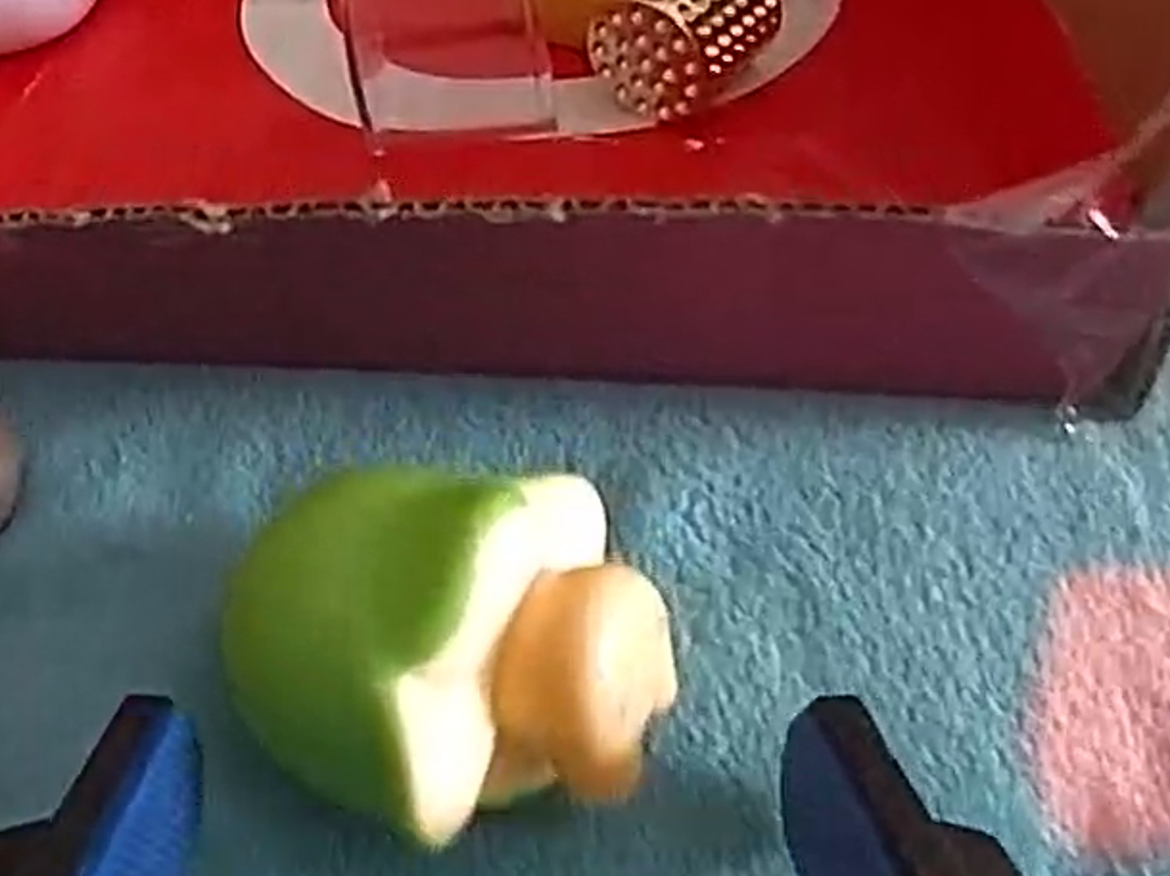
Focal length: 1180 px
Jaw opening for the green toy at (442, 648), in m?
Close to 0.047 m.
From the camera, how far is the green toy at (442, 648), in m?
About 0.111 m from the camera.
